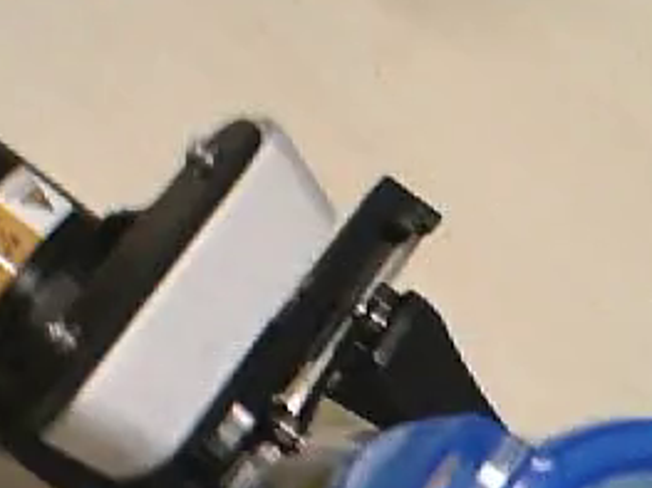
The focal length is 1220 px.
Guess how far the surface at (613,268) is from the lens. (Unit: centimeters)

43.9 centimeters.

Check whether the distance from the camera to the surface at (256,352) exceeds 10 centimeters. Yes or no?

Yes.

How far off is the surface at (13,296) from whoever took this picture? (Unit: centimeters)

24.1 centimeters.

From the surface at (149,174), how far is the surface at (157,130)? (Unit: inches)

0.7 inches.

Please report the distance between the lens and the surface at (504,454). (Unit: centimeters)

21.5 centimeters.

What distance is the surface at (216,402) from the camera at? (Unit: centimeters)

23.9 centimeters.

